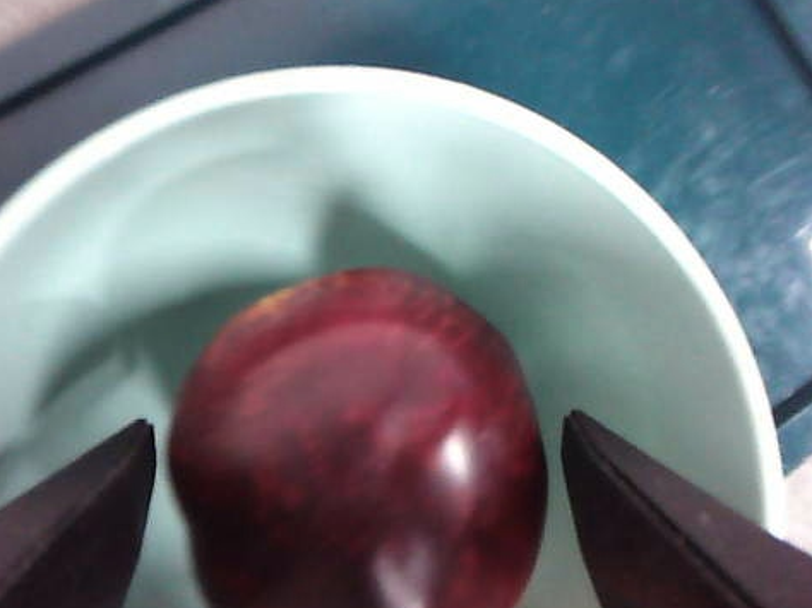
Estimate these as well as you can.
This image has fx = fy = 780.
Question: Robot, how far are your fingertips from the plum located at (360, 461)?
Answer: 1.0 in

